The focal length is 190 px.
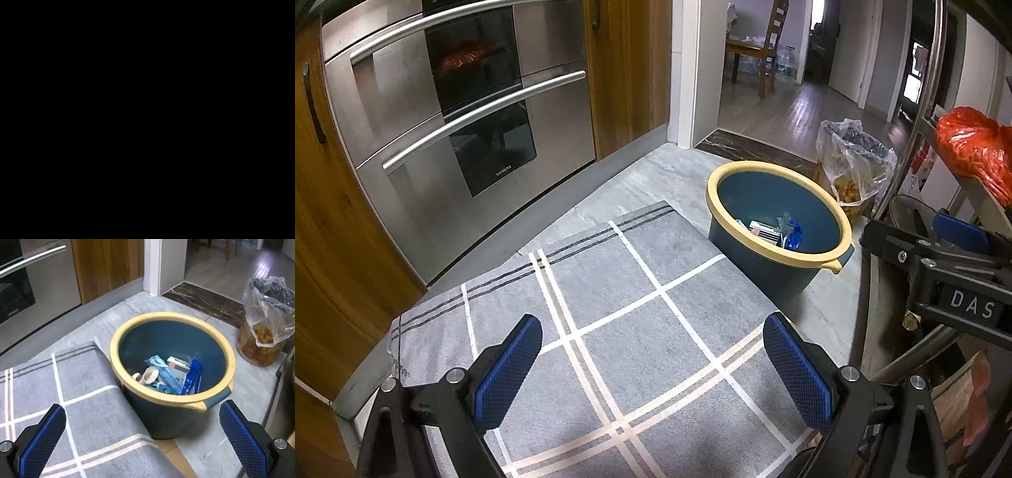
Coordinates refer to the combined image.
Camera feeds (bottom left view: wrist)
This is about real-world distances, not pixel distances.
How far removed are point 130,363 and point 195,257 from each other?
1.623 metres

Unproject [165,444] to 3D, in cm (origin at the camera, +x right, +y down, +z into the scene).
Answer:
(5.2, 24.3, 50.3)

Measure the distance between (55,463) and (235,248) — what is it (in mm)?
2490

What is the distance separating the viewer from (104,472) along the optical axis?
0.821 feet

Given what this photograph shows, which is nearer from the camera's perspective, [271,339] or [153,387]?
[153,387]

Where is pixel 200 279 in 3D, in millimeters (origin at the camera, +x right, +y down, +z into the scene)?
(381, -564, 1272)

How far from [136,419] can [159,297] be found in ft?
2.843

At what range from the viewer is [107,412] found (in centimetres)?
32.4

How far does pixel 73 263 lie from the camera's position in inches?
25.84

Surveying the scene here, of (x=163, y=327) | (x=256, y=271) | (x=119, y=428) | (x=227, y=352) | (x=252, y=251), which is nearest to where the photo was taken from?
(x=119, y=428)

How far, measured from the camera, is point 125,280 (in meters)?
0.943

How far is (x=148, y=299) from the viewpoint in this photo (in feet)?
3.404

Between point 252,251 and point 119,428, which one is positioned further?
point 252,251

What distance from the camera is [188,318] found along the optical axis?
0.465 metres

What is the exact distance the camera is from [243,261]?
1.753m

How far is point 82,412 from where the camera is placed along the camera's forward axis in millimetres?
322

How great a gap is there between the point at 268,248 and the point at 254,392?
3.611m
